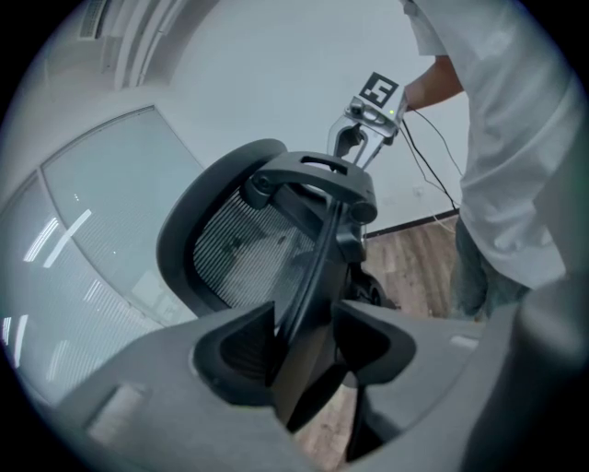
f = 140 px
Can you estimate how far the spot at pixel <421, 273> is from the spot at pixel <179, 184>? Use cm. Format: JSON
=> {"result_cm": 240.3}
Between the spot at pixel <376, 271> and the spot at pixel <296, 135>, which is at greater depth? Format: JSON
=> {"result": "spot at pixel <376, 271>"}
how far is it the spot at pixel <376, 271> to the spot at pixel <302, 124>
Use cm. Format: JSON
=> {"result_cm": 152.6}
